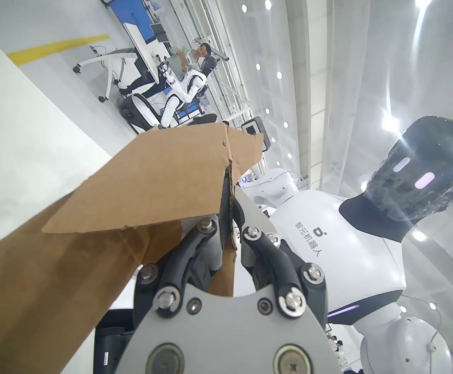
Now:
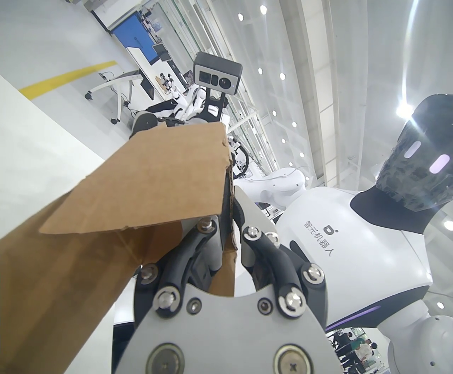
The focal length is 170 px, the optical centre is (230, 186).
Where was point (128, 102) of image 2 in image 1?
[118, 81]
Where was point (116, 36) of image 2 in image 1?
[113, 9]
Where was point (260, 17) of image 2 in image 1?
[264, 12]
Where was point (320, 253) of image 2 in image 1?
[309, 253]
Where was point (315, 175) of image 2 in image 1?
[300, 176]
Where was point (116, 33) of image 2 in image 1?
[113, 6]
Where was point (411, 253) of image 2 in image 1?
[390, 259]
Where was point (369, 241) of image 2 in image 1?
[354, 244]
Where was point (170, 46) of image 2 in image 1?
[168, 27]
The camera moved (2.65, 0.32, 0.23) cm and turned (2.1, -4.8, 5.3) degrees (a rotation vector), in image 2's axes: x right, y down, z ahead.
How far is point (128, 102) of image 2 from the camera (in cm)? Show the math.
Same point in image 1: (118, 81)
Lens distortion: too large to triangulate
Depth by eye ≈ 272.7 cm
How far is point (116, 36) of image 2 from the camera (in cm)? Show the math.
Same point in image 1: (113, 9)
Lens distortion: too large to triangulate
Depth by eye ≈ 411.2 cm
